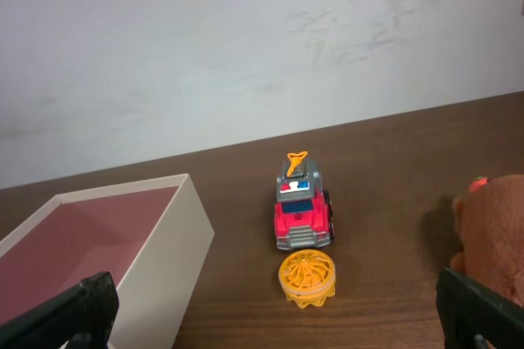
Is the red toy truck located at (304, 212) sitting left or right of the fingertips? Reply in plain English.
Relative to the end effector, the red toy truck located at (304, 212) falls on the right.
How far the fingers are from the ribbed yellow plastic toy located at (308, 268)? A rough figure will do. Reply in plain English.
The gap from the gripper tips to the ribbed yellow plastic toy located at (308, 268) is around 20 centimeters.
Estimate how much forward motion is left before the fingertips draw level with the red toy truck located at (304, 212). A rough figure will do. Reply in plain English.
For the fingertips to be even with the red toy truck located at (304, 212), the arm must advance 21 centimeters.
how far ahead of the gripper tips is the brown plush located at (519, 213) along its axis
A rough figure will do. Reply in plain English.
Ignoring sideways offset, the brown plush located at (519, 213) is ahead of the fingertips along the gripper's axis by 11 centimeters.
